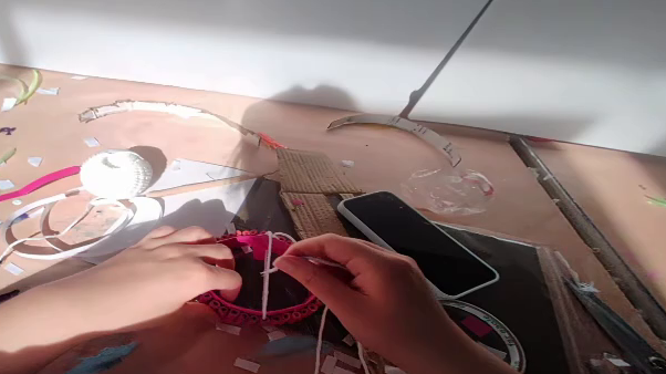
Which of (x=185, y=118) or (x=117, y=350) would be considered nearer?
(x=117, y=350)

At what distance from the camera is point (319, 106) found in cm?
64.2

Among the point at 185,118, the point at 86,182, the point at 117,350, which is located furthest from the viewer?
the point at 185,118

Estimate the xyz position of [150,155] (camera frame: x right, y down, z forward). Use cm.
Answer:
(-21.5, -5.7, 40.1)

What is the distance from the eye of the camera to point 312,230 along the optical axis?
37.7 cm

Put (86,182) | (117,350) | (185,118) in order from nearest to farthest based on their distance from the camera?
(117,350) < (86,182) < (185,118)

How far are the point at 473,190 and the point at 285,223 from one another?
0.818 feet

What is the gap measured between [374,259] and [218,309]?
127 millimetres

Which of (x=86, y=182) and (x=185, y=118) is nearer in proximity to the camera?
(x=86, y=182)

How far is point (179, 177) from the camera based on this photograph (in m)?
0.380

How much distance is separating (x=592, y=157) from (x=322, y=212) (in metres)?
0.497

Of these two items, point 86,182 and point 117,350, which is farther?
point 86,182

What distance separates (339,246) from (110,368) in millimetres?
197

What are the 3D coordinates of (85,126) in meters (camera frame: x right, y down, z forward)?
(-0.317, -0.116, 0.410)

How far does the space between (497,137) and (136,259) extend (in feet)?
2.116

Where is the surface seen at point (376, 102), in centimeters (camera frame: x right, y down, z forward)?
(5.6, -16.8, 63.8)

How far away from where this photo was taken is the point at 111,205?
315 millimetres

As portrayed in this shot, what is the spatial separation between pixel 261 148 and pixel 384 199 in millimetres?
174

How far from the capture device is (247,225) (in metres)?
0.351

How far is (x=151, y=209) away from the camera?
1.048 feet

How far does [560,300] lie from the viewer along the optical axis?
1.358 feet

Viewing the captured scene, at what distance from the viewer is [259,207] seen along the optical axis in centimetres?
38.1

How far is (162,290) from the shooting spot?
0.577 feet
